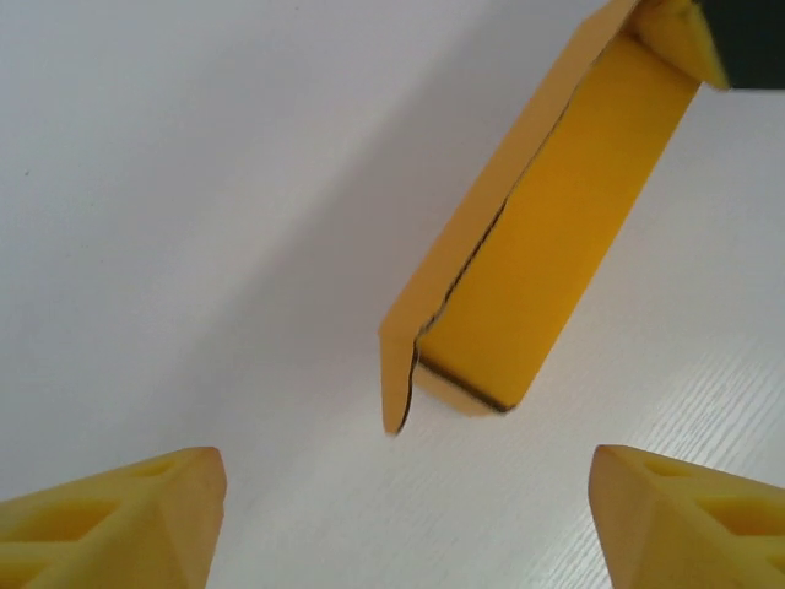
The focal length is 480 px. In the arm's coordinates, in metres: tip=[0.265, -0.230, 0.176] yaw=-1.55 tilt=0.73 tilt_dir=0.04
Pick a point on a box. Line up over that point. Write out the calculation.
Box: pixel (552, 234)
Where the gripper would land: (404, 444)
Error right in the image: about 0.049 m
Error up in the image: about 0.068 m
Image right, in the arm's axes = (cos(yaw), sin(yaw)) = (cos(-1.55), sin(-1.55)) = (0.021, -1.000)
Image up, in the arm's axes = (-sin(yaw), cos(yaw)) = (1.000, 0.021)
Move = error right * image right + error up * image up = 0.049 * (0.021, -1.000) + 0.068 * (1.000, 0.021) = (0.069, -0.048) m
Target = tip + move = (0.265, -0.230) + (0.069, -0.048) = (0.334, -0.278) m
Distance to move = sqrt(0.069^2 + (-0.048)^2) = 0.084 m
Lined up before moving (within 0.02 m)? 0.084 >= 0.02, so no
